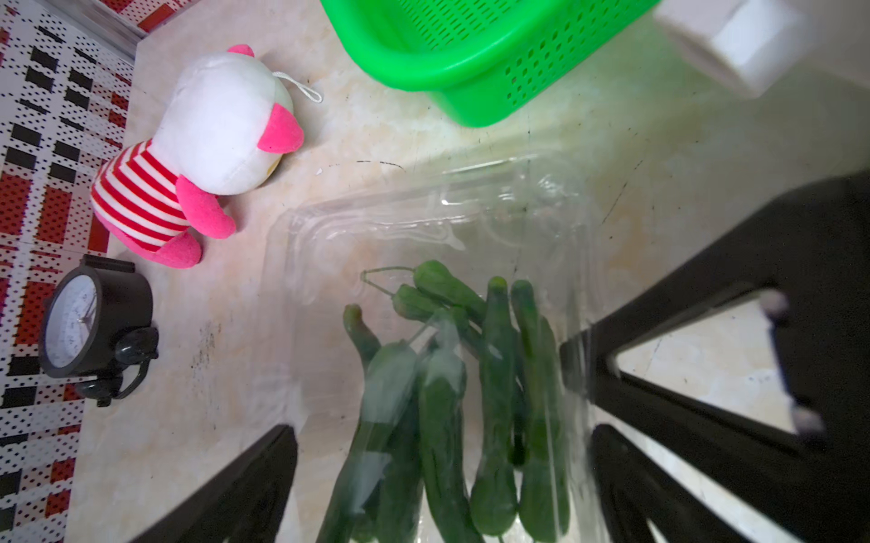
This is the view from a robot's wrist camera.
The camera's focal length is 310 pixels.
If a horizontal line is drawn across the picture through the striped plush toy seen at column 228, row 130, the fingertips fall below it.
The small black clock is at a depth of 0.289 metres.
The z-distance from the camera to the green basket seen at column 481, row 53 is 0.131 metres.
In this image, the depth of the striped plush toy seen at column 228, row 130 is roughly 0.234 metres.
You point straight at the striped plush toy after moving 0.162 metres left and 0.071 metres up.
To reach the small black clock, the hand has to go left.
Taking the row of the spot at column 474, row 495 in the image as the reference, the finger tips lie above it.
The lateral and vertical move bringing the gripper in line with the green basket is 0.018 metres right and 0.106 metres up.
